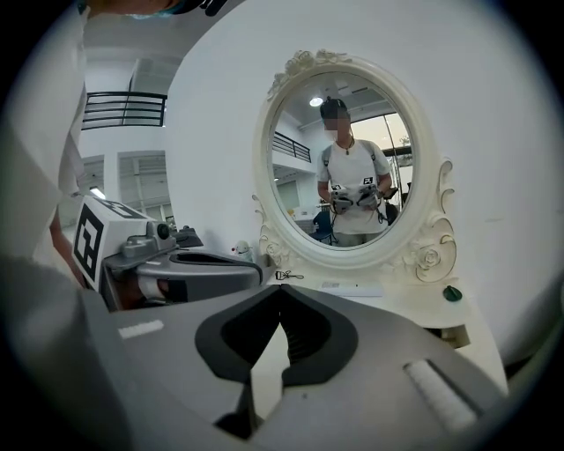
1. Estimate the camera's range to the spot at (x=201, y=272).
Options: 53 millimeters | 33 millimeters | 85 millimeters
85 millimeters
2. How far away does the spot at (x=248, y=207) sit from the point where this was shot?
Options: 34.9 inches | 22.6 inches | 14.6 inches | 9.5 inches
22.6 inches
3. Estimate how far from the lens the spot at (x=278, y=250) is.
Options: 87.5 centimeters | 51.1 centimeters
51.1 centimeters
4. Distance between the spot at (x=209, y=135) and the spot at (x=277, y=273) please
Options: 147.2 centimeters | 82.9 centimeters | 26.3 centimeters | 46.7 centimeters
82.9 centimeters
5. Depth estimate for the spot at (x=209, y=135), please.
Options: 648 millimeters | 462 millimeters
648 millimeters
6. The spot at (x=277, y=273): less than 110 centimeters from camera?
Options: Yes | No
Yes
